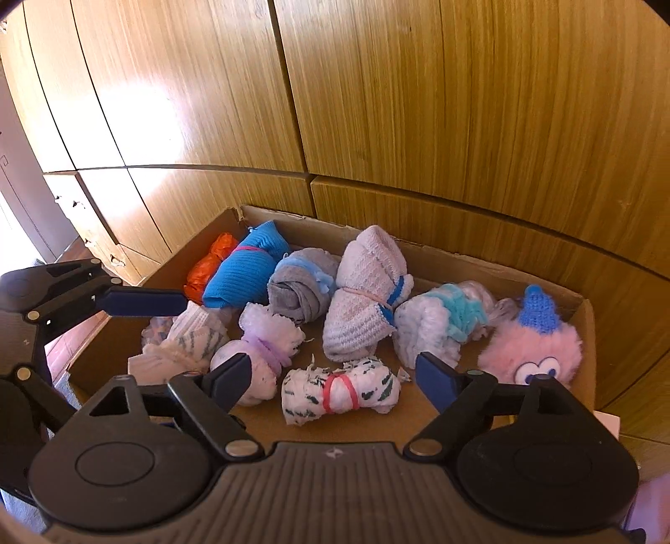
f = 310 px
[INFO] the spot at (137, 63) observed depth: 21 centimeters
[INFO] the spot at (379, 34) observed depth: 12 centimeters
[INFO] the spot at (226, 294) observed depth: 22 centimeters
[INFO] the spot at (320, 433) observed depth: 18 centimeters
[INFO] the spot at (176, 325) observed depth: 21 centimeters
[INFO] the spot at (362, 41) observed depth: 13 centimeters
